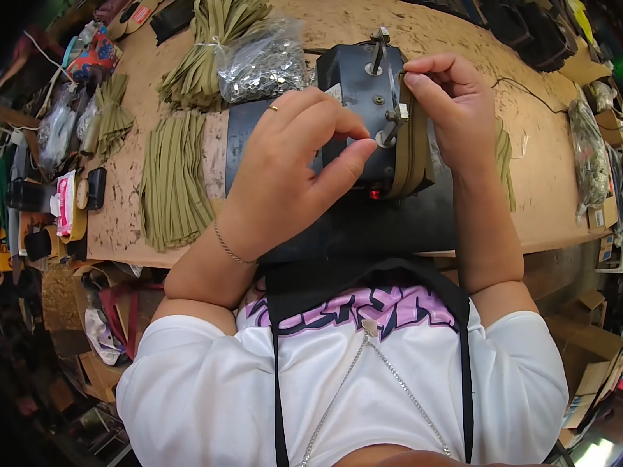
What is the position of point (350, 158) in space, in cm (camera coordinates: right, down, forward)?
(2.7, -5.2, 15.9)

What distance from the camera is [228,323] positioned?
24.7 cm

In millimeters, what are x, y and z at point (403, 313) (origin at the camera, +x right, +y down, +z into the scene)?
(92, 82, 220)

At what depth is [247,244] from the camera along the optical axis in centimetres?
18.5

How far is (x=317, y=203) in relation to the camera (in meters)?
0.168

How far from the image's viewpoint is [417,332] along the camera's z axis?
196 millimetres

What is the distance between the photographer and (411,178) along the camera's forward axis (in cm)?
22.4

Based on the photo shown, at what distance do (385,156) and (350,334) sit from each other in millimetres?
179

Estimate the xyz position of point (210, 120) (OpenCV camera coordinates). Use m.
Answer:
(-0.211, -0.227, 0.418)

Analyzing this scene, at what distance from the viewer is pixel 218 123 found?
415mm

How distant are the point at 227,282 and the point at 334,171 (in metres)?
0.153

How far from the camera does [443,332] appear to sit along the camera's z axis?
19.8 centimetres

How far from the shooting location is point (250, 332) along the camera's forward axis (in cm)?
20.4

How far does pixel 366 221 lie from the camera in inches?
14.80
